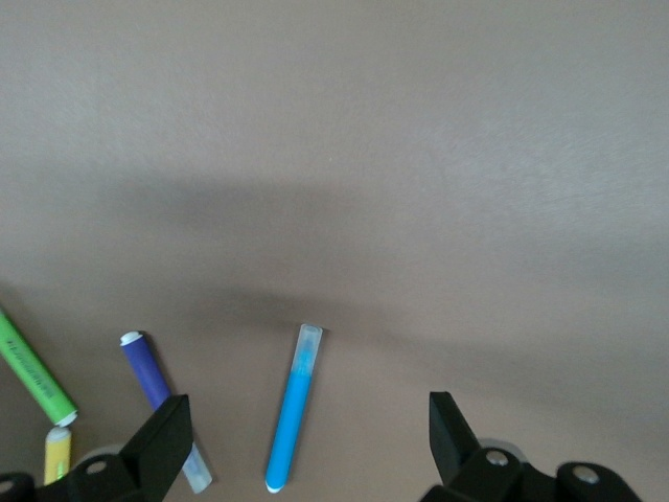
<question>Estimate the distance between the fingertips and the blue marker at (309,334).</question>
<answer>122 millimeters</answer>
